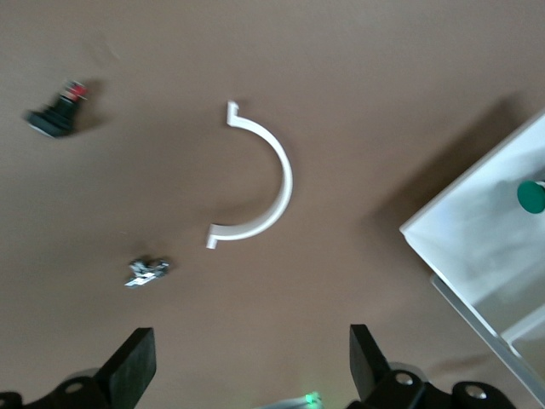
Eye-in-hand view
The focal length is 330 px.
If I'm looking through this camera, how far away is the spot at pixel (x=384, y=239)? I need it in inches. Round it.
19 in from the camera.
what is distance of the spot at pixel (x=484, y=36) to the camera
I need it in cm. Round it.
The depth is 39 cm.
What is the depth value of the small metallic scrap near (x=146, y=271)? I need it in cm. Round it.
Roughly 46 cm.
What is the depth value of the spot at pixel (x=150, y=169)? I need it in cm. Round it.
That's 41 cm.
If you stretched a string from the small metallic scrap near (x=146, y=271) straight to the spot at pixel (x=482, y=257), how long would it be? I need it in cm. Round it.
Looks like 46 cm.
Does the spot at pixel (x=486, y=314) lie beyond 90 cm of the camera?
nope
